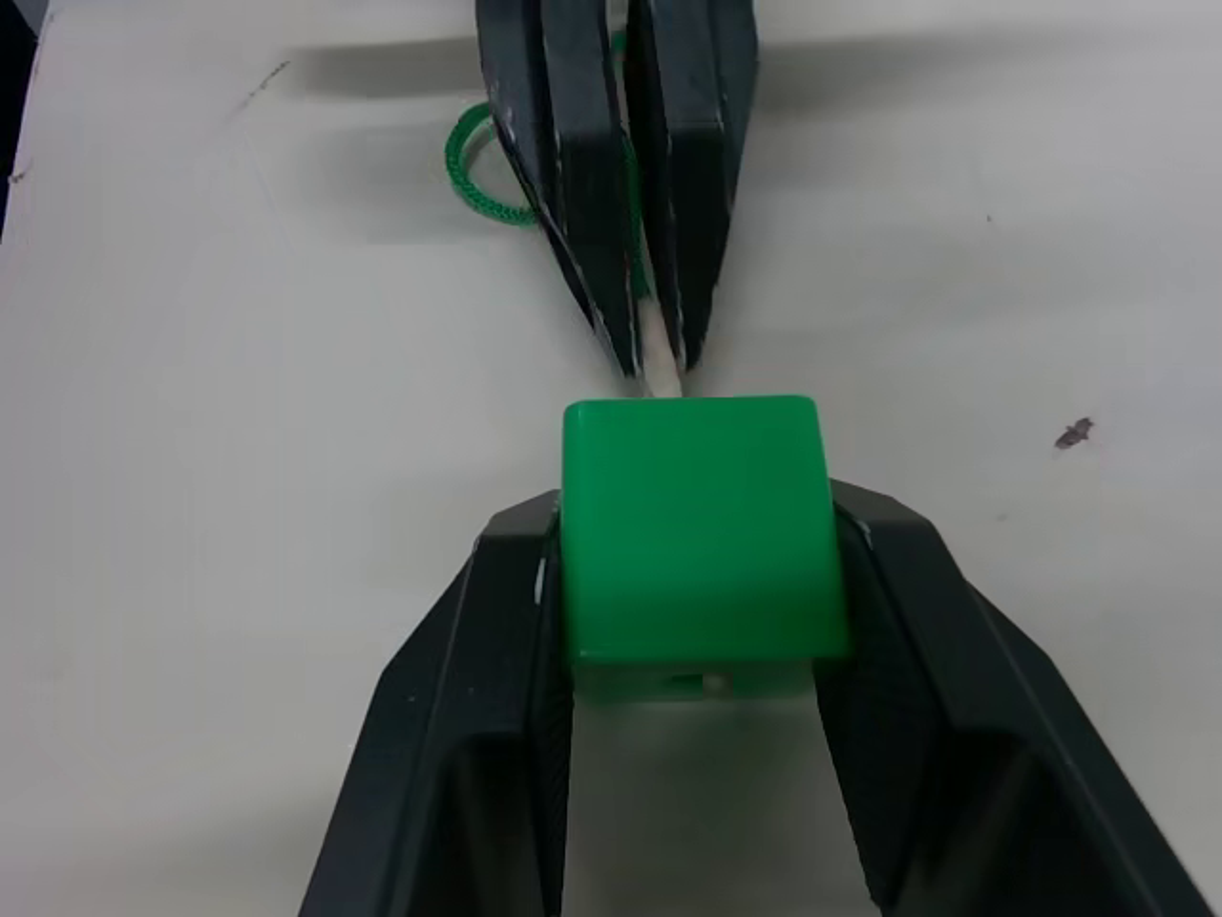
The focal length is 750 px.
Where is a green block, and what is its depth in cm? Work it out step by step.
Position in the image: (697, 524)
Edge pixels: (699, 399), (708, 691)
Size in pixels = sqrt((708 - 699)**2 + (691 - 399)**2) = 292 px
True size ~ 3.1 cm
Distance = focal length * true size / size in pixels = 750 * 3.1 / 292 = 8.0 cm
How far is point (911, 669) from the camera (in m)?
0.060
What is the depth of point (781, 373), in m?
0.110
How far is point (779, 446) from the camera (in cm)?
7.7
